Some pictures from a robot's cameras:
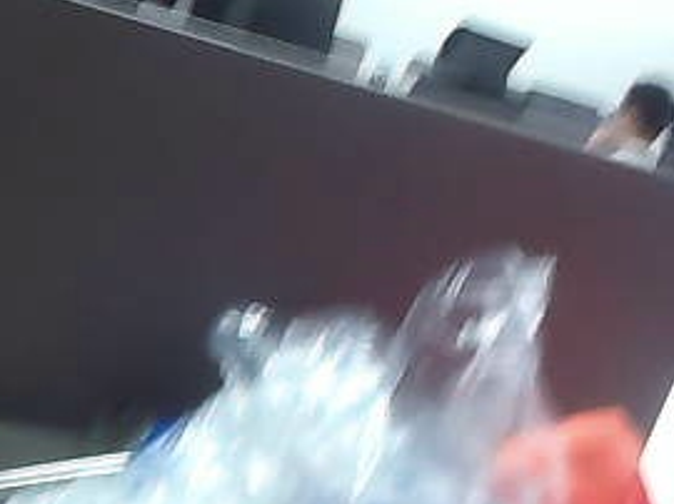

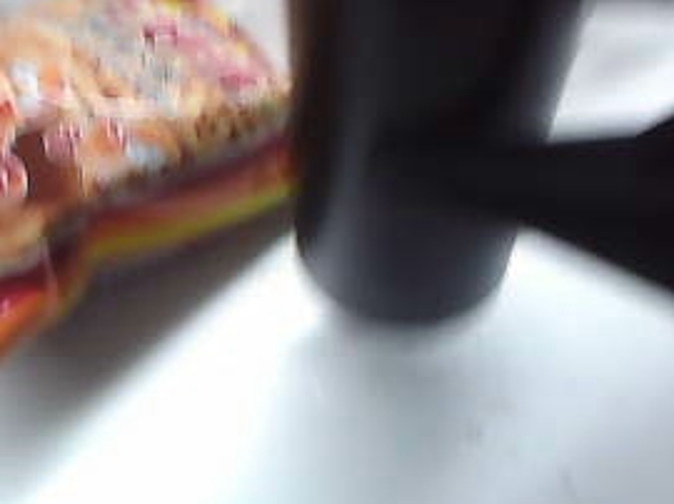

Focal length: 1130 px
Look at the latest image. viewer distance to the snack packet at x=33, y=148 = 32.4 cm
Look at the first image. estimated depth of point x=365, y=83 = 80.5 cm
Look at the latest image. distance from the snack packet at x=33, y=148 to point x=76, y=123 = 1.8 cm
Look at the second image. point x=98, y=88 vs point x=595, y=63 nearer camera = Point x=98, y=88
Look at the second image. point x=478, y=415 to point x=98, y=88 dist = 15.9 cm
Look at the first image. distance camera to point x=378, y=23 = 456.6 cm
